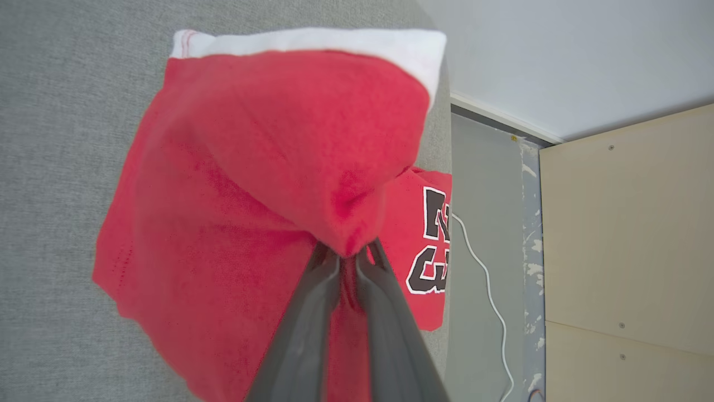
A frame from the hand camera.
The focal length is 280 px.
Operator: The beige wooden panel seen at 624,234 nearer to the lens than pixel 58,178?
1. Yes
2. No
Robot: 2
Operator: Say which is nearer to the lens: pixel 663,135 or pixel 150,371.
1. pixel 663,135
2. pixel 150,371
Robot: 2
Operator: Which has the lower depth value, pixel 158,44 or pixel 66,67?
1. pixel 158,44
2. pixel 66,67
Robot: 2
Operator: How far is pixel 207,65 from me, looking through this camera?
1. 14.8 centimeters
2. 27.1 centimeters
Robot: 1
